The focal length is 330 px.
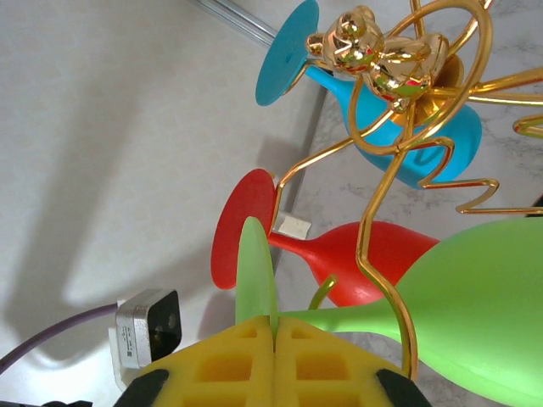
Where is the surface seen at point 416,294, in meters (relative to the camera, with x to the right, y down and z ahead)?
(0.056, 0.034, 0.128)

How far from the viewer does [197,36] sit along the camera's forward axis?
71.7 cm

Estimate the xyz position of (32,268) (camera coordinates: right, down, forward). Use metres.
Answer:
(-0.424, 0.110, 0.588)

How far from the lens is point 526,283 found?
0.11 meters

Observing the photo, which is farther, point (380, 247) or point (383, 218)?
point (383, 218)

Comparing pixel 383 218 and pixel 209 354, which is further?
pixel 383 218

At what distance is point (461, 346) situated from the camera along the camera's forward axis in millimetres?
114

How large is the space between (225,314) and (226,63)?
57.5 centimetres

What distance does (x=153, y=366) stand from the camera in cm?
6.5

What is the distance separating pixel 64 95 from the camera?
1.986ft

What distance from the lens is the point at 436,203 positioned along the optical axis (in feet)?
1.47

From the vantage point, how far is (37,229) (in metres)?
0.59

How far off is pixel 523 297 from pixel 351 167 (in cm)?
53.2

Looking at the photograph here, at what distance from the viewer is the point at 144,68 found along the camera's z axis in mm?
669

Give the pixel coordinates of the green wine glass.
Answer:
(484, 315)

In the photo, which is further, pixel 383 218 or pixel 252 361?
pixel 383 218

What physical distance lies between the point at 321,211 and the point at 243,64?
39.1 centimetres

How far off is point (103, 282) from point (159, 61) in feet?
1.50
